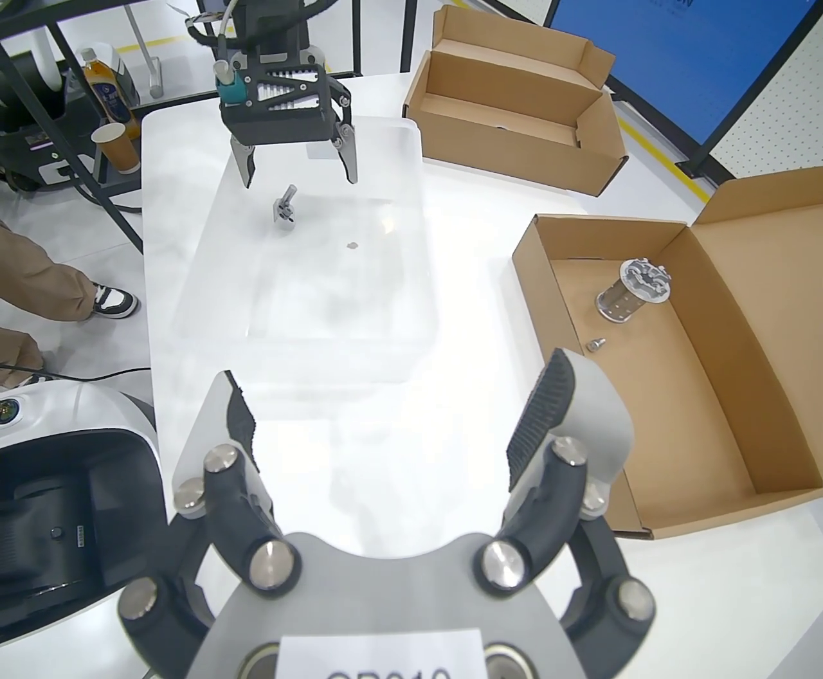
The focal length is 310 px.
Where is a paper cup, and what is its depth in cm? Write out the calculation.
Location: (120, 147)
Endpoints: (103, 125), (135, 172)
Span in the image = sqrt((135 - 103)^2 + (172 - 125)^2) = 57 px
Real span ≈ 13.2 cm
Depth = focal length * real span / span in the image = 310 * 13.2 / 57 = 71.8 cm
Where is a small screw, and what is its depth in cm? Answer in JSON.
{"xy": [596, 344], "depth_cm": 33.6}
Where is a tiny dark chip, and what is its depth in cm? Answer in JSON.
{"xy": [352, 245], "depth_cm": 38.2}
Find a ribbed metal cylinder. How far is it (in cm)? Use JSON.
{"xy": [634, 290], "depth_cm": 31.7}
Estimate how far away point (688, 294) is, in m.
0.362
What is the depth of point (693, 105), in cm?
135.8
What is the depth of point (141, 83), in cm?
155.1
